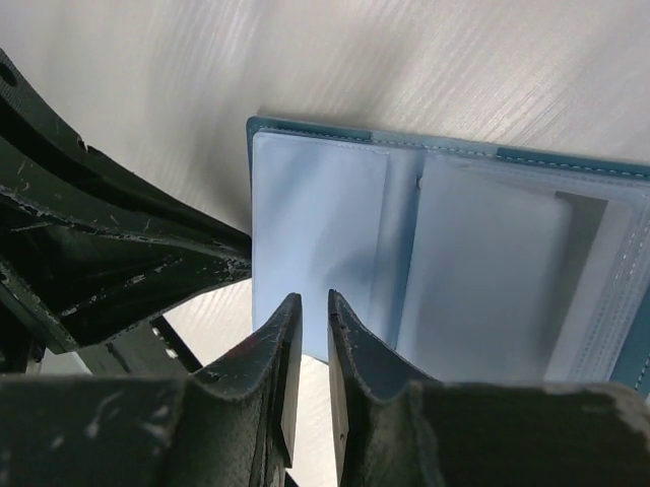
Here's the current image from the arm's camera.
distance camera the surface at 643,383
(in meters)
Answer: 0.12 meters
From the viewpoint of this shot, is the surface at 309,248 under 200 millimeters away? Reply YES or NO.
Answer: YES
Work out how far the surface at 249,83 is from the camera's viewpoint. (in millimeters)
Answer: 170 millimeters
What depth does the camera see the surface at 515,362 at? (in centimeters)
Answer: 13 centimeters
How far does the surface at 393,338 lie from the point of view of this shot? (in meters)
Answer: 0.16 meters
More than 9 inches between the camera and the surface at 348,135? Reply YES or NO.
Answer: NO
